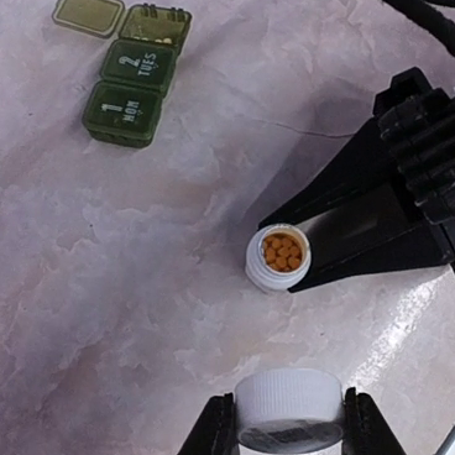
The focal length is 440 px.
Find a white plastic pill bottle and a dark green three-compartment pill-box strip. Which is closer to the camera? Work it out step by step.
White plastic pill bottle: at (259, 268), depth ≈ 18.0 cm
Dark green three-compartment pill-box strip: at (131, 73), depth ≈ 22.2 cm
Comparison: 18.0 < 22.2
Answer: white plastic pill bottle
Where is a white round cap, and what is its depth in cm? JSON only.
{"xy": [288, 409], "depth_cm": 7.9}
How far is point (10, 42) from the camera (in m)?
0.24
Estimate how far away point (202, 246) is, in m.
0.23
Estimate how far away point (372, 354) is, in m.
0.22
